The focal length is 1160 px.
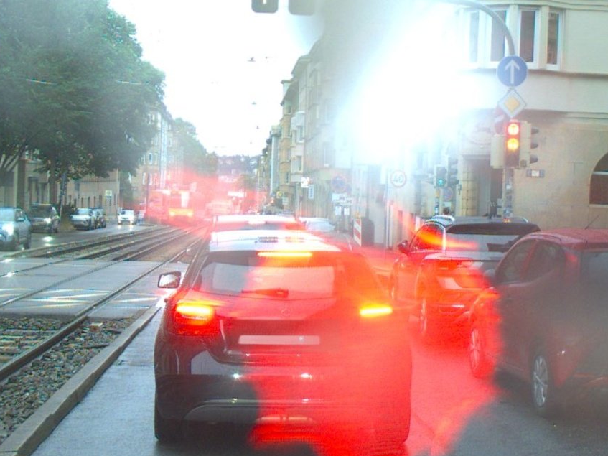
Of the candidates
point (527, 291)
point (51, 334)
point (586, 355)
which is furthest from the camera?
point (51, 334)

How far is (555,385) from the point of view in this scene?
362 inches

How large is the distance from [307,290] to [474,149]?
27.9 meters

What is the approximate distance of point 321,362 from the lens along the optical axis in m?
7.50

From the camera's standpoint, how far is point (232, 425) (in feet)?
24.6

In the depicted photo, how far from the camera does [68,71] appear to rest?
57.7m

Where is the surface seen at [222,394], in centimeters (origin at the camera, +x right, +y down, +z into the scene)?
(-52, 102, 741)

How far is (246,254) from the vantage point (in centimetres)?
779

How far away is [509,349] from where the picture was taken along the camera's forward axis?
1059 cm

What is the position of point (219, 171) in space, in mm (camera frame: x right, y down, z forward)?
(-555, -355, 7584)

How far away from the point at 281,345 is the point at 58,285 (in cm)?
1609

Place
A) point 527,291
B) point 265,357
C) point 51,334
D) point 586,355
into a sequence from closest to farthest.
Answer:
point 265,357
point 586,355
point 527,291
point 51,334

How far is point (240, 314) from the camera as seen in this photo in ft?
24.8

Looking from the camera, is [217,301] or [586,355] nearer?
[217,301]

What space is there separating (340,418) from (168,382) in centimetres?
113

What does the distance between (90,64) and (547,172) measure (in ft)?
99.1

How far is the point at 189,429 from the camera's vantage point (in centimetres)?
774

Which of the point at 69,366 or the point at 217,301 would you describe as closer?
the point at 217,301

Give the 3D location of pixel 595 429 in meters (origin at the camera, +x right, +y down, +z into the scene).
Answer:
(2.21, 1.45, 8.86)

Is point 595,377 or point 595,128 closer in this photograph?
point 595,377

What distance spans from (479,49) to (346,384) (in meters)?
28.1

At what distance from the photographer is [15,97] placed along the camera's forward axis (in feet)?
178

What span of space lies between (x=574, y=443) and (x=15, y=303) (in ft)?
39.3
